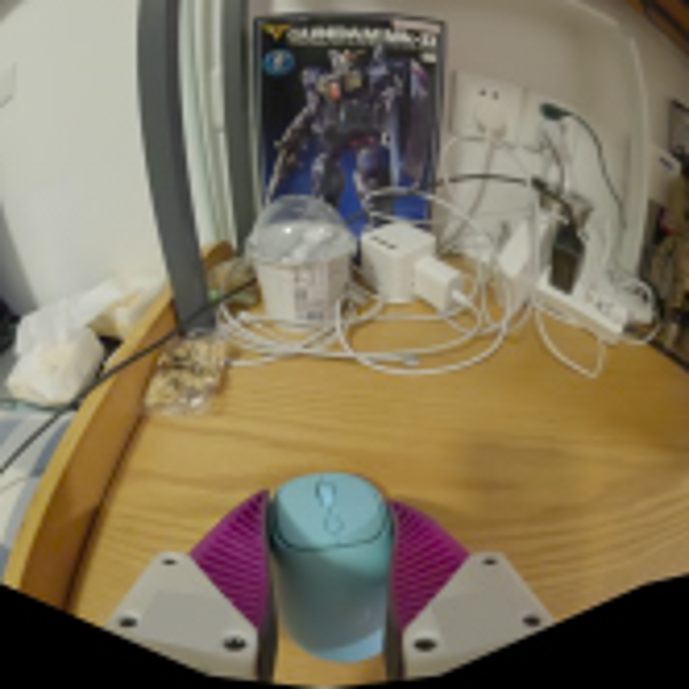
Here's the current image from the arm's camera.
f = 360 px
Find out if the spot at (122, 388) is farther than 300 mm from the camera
No.

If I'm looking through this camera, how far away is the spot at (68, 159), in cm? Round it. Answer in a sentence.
The spot at (68, 159) sits 40 cm from the camera.

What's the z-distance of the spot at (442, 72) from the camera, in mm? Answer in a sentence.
The spot at (442, 72) appears at a camera distance of 276 mm.

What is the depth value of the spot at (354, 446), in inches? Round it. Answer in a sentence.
From the lens, the spot at (354, 446) is about 9 in away.

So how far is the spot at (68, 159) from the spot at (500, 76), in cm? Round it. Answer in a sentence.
A straight line from the spot at (68, 159) to the spot at (500, 76) would be 64 cm long.

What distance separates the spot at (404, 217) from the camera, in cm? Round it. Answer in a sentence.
The spot at (404, 217) sits 38 cm from the camera.

